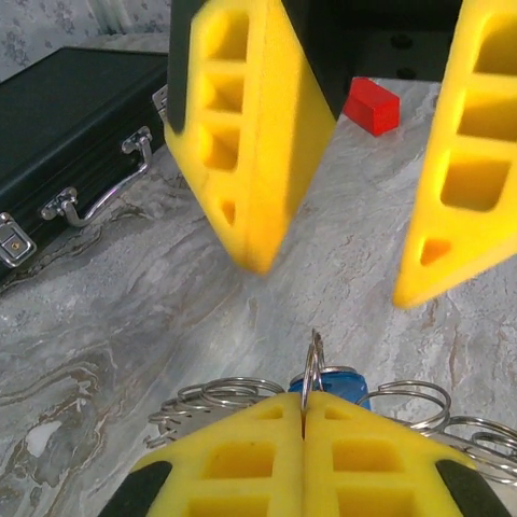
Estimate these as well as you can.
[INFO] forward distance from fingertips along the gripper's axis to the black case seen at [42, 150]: 279mm.
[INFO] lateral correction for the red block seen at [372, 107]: Right.
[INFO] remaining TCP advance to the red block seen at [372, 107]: 337mm.
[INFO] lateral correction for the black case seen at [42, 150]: Left.
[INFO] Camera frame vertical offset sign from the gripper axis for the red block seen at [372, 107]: Up.
